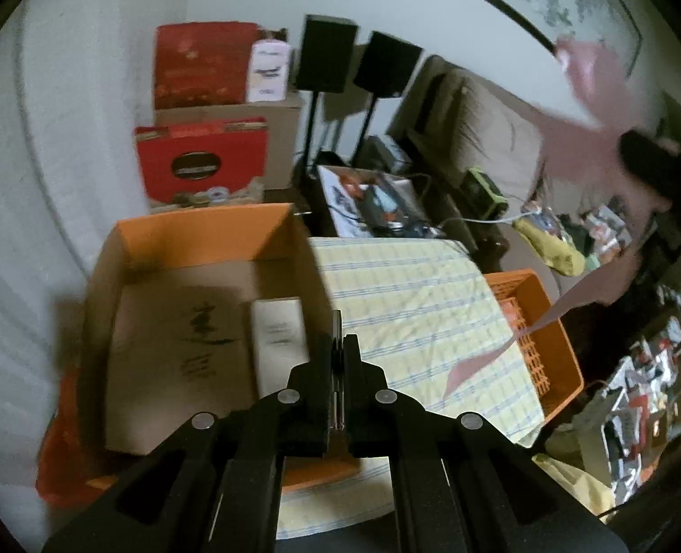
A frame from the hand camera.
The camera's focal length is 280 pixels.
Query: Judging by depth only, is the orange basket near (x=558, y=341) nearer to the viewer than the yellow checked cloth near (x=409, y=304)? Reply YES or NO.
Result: NO
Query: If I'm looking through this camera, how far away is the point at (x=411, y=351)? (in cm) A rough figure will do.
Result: It's 35 cm away.
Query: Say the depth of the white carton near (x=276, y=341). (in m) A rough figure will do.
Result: Looks like 0.26 m.
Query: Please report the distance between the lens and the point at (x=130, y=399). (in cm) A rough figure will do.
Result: Depth: 18 cm.
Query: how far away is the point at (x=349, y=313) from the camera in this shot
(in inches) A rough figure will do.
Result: Somewhere near 14 in.
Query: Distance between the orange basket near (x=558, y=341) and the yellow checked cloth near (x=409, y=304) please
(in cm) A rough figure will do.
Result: Around 44 cm, point to point.
